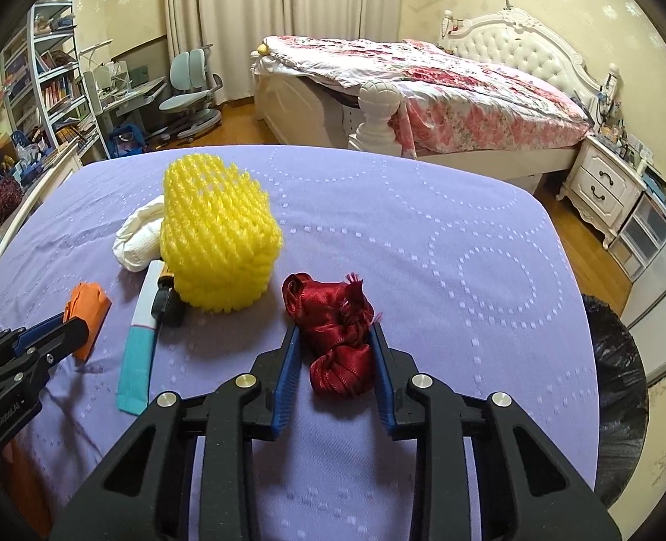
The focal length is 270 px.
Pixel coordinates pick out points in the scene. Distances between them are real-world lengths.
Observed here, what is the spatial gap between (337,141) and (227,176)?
0.779 metres

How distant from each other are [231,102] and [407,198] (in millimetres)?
2946

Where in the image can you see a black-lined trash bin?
[615, 397]

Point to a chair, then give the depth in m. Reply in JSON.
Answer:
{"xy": [192, 99], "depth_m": 1.582}

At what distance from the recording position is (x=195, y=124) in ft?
6.017

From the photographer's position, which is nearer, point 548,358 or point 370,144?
point 548,358

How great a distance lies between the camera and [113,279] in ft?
0.495

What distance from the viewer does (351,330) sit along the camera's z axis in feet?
0.356

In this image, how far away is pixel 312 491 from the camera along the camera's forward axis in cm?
8.1

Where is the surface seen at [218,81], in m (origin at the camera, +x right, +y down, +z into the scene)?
(-0.988, -1.606, 1.692)

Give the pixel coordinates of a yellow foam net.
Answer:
(218, 242)

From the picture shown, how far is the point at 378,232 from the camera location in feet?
0.562

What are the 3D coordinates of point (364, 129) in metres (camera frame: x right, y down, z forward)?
(0.072, -0.329, 0.557)

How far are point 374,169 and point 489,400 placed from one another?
20.3cm

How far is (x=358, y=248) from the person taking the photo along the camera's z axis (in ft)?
0.536

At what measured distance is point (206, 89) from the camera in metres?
1.759

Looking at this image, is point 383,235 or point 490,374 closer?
point 490,374

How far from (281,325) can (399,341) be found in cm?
5.9

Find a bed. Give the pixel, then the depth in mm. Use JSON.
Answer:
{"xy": [421, 87], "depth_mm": 549}

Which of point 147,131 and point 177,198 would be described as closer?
point 177,198

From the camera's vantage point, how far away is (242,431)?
0.194 ft

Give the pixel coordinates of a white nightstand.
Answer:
(602, 181)
